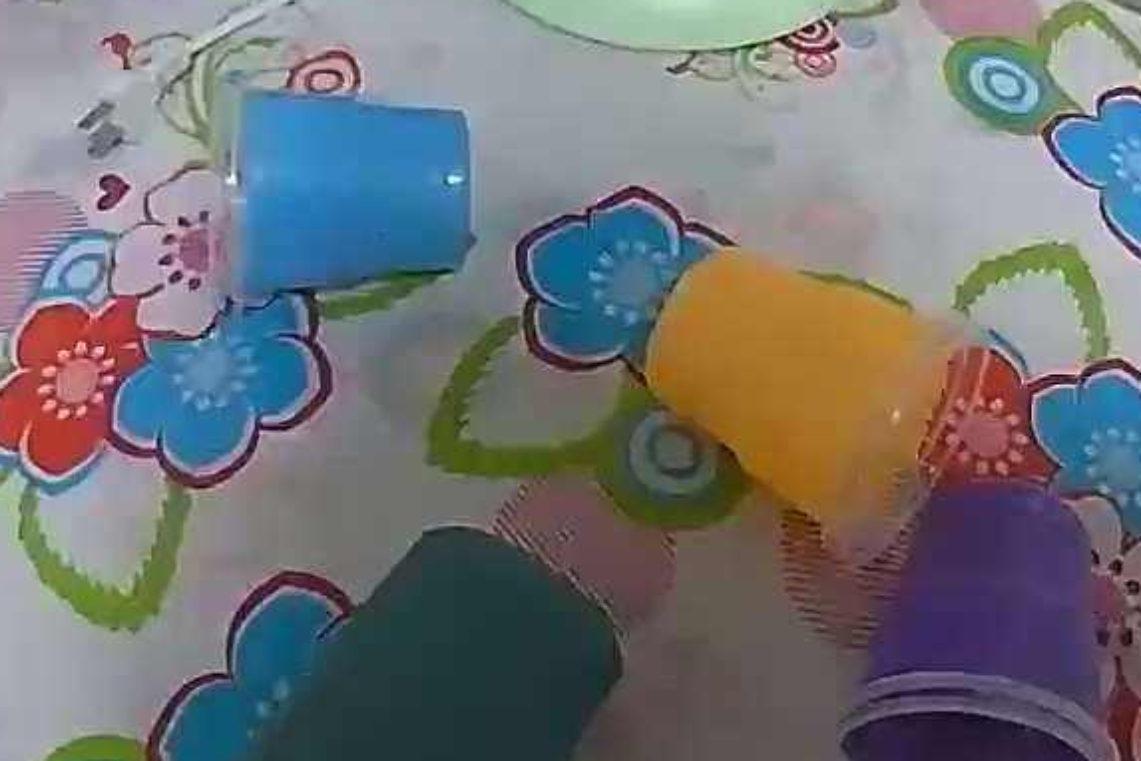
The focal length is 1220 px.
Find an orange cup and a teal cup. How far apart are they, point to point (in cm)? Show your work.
Orange cup: at (797, 389), depth ≈ 32.1 cm
Teal cup: at (421, 740), depth ≈ 28.4 cm
Offset in the image plane ≈ 13.0 cm
Depth offset = 32.1 − 28.4 = 3.7 cm
Distance = √(offset in the image plane² + depth offset²) = √(13.0² + 3.7²) = 13.5 cm
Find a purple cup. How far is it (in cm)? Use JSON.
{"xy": [986, 670], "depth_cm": 27.2}
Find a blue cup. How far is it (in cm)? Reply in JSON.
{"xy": [349, 194], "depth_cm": 35.9}
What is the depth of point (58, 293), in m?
0.405
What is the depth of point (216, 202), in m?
0.421
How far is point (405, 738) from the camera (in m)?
0.283
